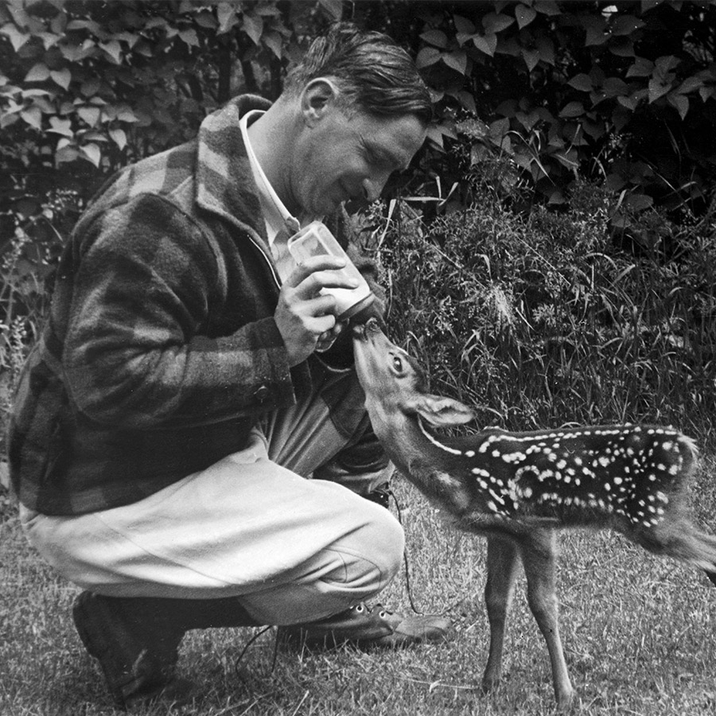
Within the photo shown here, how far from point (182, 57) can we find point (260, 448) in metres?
1.30

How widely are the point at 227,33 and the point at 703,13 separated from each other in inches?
58.3

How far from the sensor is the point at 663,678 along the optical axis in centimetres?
268

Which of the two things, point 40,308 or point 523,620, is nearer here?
point 523,620

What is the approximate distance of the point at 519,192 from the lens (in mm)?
3412

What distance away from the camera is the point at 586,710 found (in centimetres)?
255

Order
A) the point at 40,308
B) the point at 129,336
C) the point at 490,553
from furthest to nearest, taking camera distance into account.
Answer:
the point at 40,308 → the point at 490,553 → the point at 129,336

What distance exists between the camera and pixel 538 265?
322 cm

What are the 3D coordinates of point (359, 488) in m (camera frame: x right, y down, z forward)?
(0.00, 0.37, 3.07)

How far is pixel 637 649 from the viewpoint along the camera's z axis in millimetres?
2840

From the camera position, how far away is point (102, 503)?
256cm

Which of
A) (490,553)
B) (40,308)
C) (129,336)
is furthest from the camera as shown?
(40,308)

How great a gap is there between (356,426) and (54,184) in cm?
125

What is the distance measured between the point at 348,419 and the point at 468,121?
1.05 m

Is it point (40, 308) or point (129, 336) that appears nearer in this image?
point (129, 336)

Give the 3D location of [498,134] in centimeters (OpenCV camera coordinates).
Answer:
(44, -69, 339)

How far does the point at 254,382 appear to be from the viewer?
249 cm

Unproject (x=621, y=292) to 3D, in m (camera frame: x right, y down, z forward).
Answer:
(0.79, -0.20, 3.26)

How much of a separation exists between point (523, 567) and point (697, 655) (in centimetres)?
50

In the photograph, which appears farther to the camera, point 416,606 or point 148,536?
point 416,606

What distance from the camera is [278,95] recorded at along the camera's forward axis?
3.23 m

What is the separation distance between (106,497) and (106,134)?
124 cm

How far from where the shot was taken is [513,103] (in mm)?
3371
